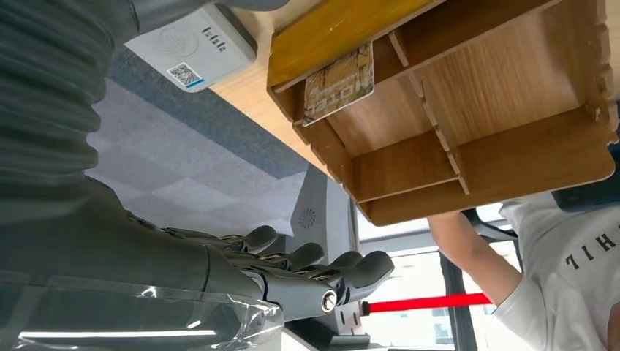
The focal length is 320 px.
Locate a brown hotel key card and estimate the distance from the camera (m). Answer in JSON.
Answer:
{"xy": [337, 81], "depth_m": 0.198}

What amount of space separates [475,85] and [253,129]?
1.519 meters

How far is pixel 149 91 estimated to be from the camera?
4.712 feet

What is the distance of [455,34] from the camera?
188 millimetres

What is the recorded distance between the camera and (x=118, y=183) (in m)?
2.336

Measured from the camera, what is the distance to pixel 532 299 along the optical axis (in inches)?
25.46

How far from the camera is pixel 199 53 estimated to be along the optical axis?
0.817 ft

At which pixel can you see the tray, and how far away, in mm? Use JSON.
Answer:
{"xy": [511, 80], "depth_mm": 235}

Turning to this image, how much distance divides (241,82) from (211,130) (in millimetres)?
1471

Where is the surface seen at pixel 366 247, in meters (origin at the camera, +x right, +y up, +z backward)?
(0.665, -0.789, -3.667)

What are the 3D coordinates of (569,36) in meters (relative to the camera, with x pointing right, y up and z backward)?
(0.172, 0.095, -0.207)

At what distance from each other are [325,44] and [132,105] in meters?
1.605

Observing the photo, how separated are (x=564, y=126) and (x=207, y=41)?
282mm

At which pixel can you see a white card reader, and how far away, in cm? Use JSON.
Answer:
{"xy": [192, 44], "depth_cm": 24.1}

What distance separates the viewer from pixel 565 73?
0.736 feet

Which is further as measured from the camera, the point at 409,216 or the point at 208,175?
the point at 208,175

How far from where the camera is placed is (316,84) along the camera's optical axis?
0.211 m

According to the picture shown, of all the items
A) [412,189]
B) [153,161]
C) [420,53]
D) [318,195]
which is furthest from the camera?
[153,161]

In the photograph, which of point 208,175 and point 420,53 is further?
point 208,175

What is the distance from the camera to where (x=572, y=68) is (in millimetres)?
221
